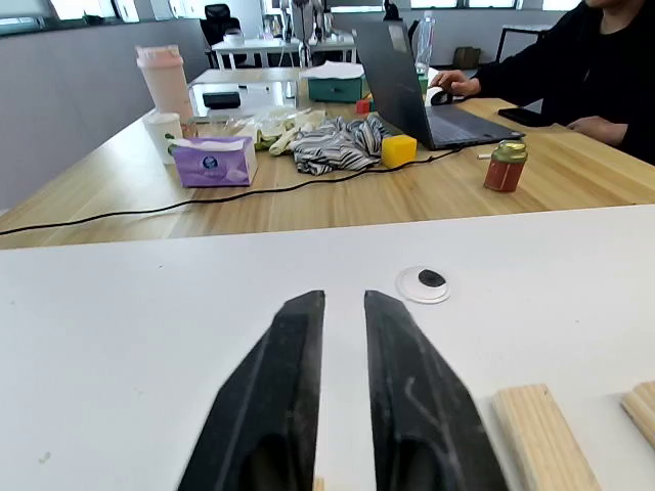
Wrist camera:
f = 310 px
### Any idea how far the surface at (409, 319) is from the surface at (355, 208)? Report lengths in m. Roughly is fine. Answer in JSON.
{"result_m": 0.47}

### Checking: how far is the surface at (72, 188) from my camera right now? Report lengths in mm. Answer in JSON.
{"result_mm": 600}

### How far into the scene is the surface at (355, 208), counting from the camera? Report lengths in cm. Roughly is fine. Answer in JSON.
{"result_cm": 53}

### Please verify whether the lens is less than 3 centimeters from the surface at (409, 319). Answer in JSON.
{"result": false}

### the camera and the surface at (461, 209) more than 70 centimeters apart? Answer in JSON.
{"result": false}

